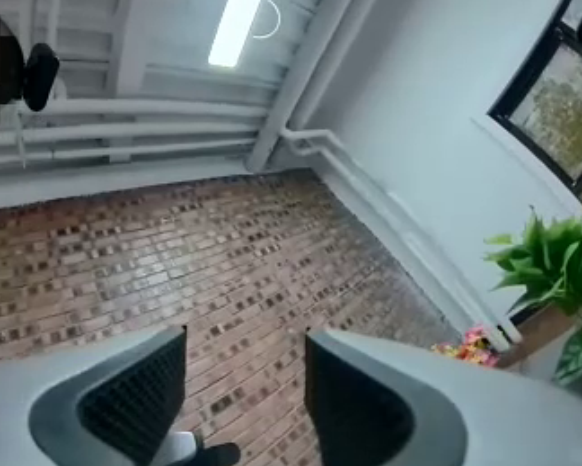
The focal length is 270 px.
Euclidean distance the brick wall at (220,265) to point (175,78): 4.8 ft
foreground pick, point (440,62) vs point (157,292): Point (157,292)
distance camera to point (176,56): 5.3 ft
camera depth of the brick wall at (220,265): 5.2 ft
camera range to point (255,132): 7.4 ft
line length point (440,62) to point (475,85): 1.1 ft
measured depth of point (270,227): 6.7 ft
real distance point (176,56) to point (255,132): 3.0 ft
